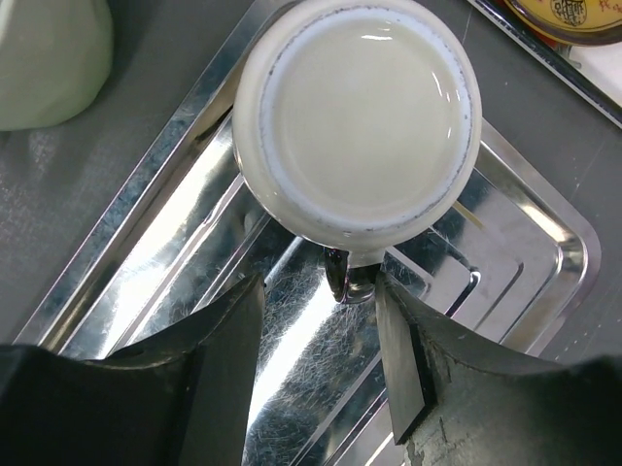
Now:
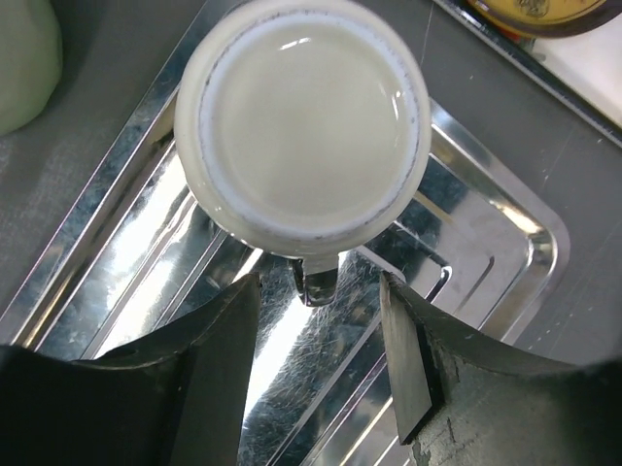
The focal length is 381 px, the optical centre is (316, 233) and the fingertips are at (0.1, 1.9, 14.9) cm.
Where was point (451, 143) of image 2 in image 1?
[485, 147]
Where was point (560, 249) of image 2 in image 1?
[590, 257]
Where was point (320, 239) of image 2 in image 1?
[370, 231]
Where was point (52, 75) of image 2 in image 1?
[104, 69]
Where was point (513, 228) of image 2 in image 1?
[543, 235]
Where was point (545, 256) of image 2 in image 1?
[575, 264]
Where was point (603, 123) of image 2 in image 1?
out of view
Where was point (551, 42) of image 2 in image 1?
[587, 50]
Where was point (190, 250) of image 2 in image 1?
[224, 246]
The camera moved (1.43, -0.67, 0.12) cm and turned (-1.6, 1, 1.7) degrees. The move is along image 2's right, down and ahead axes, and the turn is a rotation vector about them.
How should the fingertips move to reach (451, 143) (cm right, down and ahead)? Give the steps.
In image 1: (485, 147)
Lens distortion: small
With the camera's turn undone = (485, 147) rotated by (1.6, -1, -1.7) degrees = (475, 132)
Disparity in x = 475 − 451 = 24 px
Pixels from centre = 475 − 316 = 159 px
Depth = (focal length × move right − pixels from centre × move ahead) ÷ disparity = (381 × 1.43 − 159 × 0.12) ÷ 24 = (544.83 − 19.08) ÷ 24 = 525.75 ÷ 24 = 21.9 cm
Right of the camera = (x − centre x) × depth ÷ focal length = (451 − 316) × 21.9 ÷ 381 = 7.8 cm
Down from the camera = (y − centre y) × depth ÷ focal length = (143 − 233) × 21.9 ÷ 381 = -5.2 cm
Offset = (right, down, depth) − fingertips = (7.8, -5.2, 21.9) − (0.1, 1.9, 14.9) = (7.7, -7.1, 7.0) cm
Between the fingers? no
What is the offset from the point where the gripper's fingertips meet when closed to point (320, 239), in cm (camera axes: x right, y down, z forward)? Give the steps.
In image 1: (370, 231)
Lens distortion: small
With the camera's turn undone = (370, 231) rotated by (1.6, -1, -1.7) degrees = (363, 219)
Disparity in x = 363 − 320 = 43 px
Pixels from centre = 363 − 316 = 47 px
Depth = (focal length × move right − pixels from centre × move ahead) ÷ disparity = (381 × 1.43 − 47 × 0.12) ÷ 43 = (544.83 − 5.64) ÷ 43 = 539.19 ÷ 43 = 12.5 cm
Right of the camera = (x − centre x) × depth ÷ focal length = (320 − 316) × 12.5 ÷ 381 = 0.1 cm
Down from the camera = (y − centre y) × depth ÷ focal length = (239 − 233) × 12.5 ÷ 381 = 0.2 cm
Offset = (right, down, depth) − fingertips = (0.1, 0.2, 12.5) − (0.1, 1.9, 14.9) = (0.0, -1.7, -2.4) cm
Between the fingers? no
